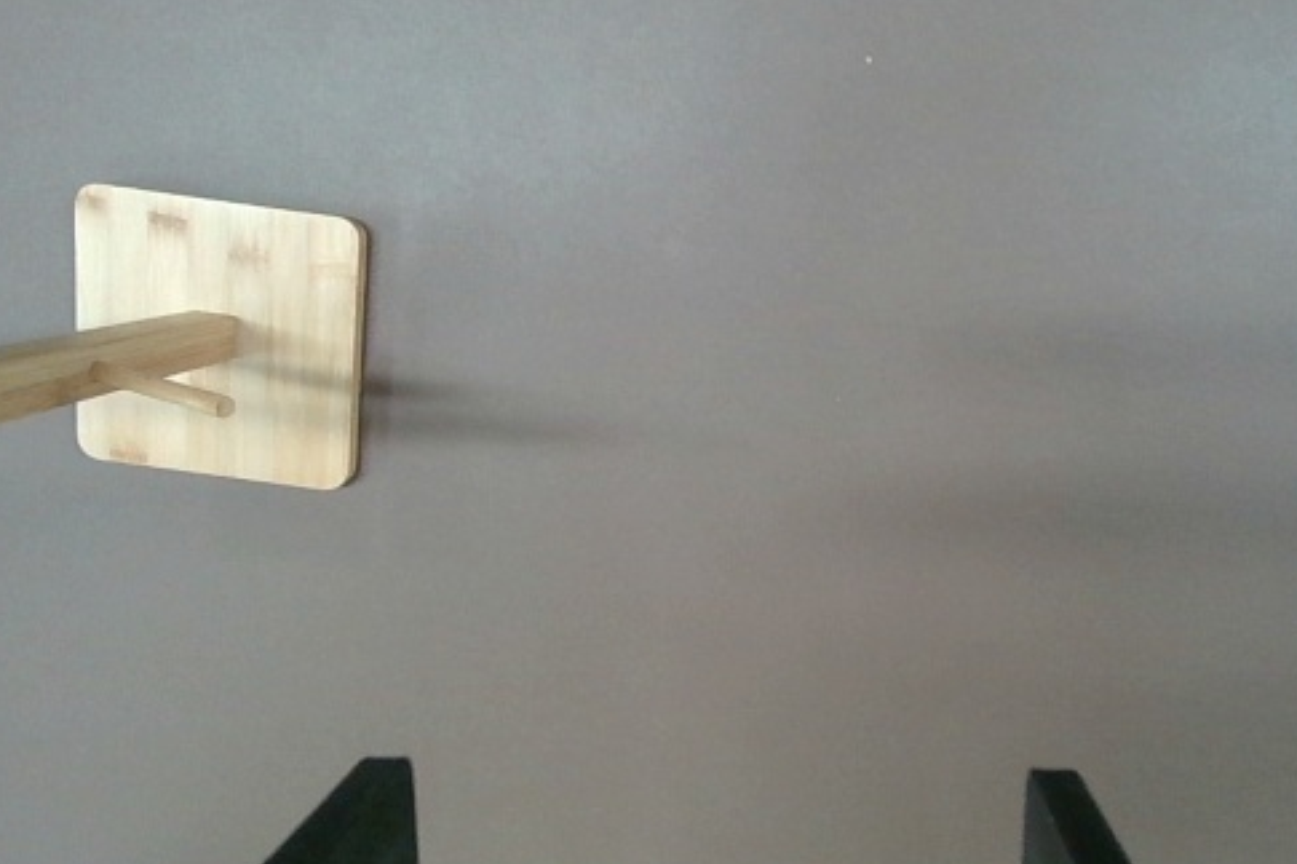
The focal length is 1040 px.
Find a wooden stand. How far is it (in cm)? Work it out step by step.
Position in the image: (223, 295)
Edges: (133, 460), (162, 194)
Size in pixels = √((162 - 133)² + (460 - 194)²) = 268 px
Real size ≈ 15.8 cm
Distance = focal length × real size / size in pixels = 1040 × 15.8 / 268 = 61.3 cm
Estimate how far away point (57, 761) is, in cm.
66.2
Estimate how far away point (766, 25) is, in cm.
56.8
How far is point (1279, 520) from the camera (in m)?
0.63
